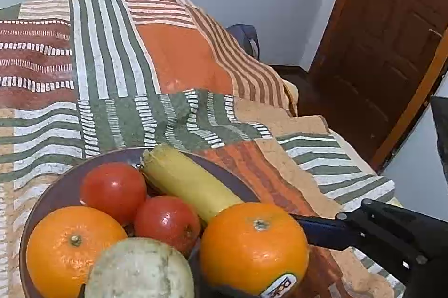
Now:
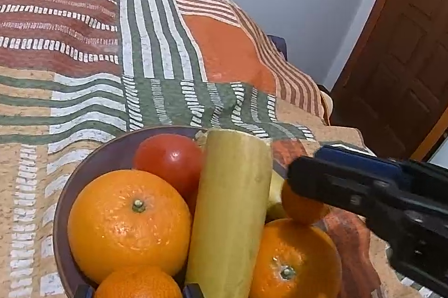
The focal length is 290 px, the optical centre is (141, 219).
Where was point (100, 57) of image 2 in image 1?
[56, 85]
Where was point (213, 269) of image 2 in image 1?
hidden
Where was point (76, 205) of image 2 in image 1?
[30, 243]
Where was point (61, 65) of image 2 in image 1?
[19, 100]
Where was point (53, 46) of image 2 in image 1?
[11, 82]
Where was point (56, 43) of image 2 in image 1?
[13, 78]
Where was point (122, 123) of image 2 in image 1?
[77, 151]
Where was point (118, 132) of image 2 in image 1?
[74, 161]
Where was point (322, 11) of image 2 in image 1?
out of view
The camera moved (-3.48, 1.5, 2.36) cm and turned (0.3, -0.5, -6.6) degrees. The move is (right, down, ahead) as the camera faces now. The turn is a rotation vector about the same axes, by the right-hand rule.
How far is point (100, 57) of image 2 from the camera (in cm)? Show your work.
Same point in image 1: (56, 85)
Lens distortion: too large to triangulate
Estimated depth ~ 30.1 cm
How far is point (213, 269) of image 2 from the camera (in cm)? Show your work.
Same point in image 1: hidden, so can't triangulate
Estimated depth ~ 12.4 cm
